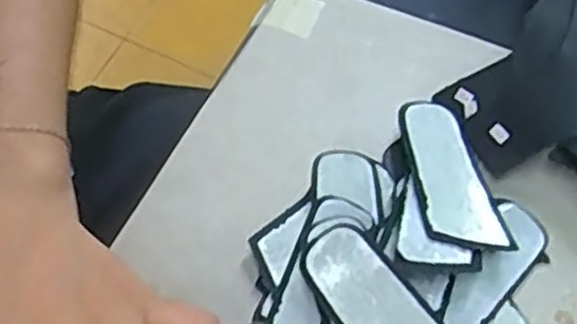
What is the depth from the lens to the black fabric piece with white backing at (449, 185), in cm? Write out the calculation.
Edges: (412, 102), (479, 249)
Real span across the line of sight: about 6.6 cm
Span in the image = sqrt((479 - 412)^2 + (249 - 102)^2) = 162 px
Focal length: about 740 px
Distance from the camera = focal length * real span / span in the image = 740 * 6.6 / 162 = 30.1 cm
